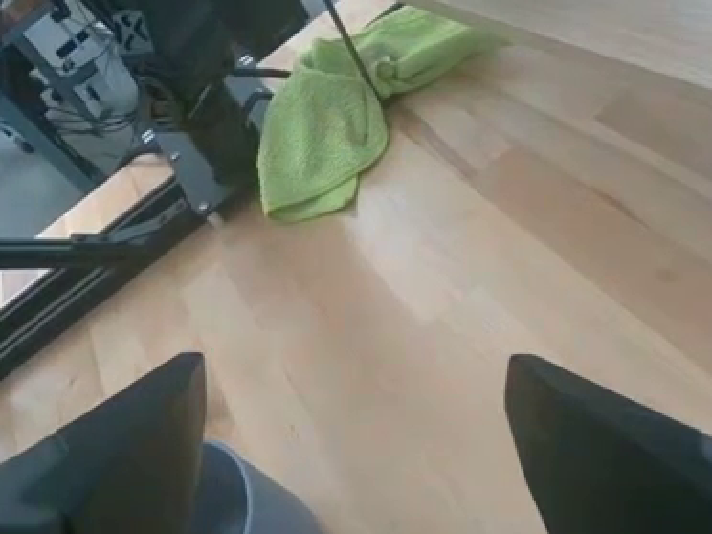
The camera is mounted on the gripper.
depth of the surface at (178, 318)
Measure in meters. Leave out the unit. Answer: 0.514
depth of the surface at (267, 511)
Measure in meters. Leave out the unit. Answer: 0.289
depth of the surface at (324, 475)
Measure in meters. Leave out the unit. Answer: 0.373
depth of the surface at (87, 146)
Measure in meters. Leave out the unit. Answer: 1.982
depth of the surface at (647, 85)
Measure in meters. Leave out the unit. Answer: 0.264
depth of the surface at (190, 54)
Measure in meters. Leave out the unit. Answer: 0.472
